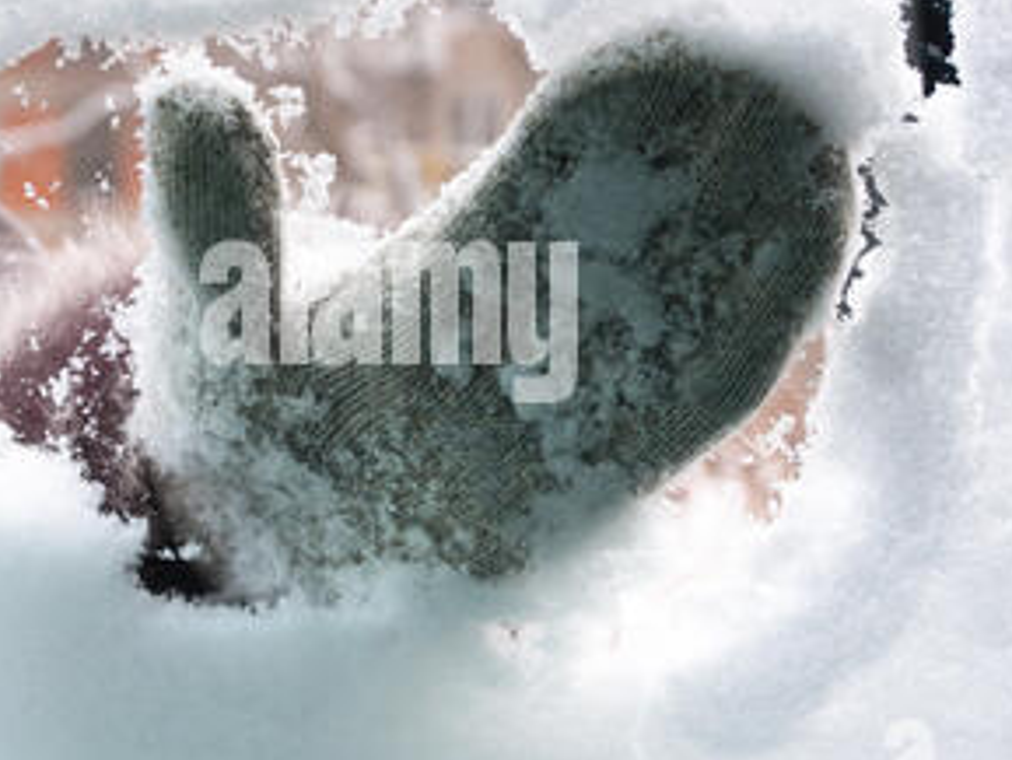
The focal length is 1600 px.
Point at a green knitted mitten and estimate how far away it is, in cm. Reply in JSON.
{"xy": [541, 330], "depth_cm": 40.6}
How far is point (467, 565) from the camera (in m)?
0.446
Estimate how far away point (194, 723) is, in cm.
46.8
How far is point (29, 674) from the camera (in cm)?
47.2
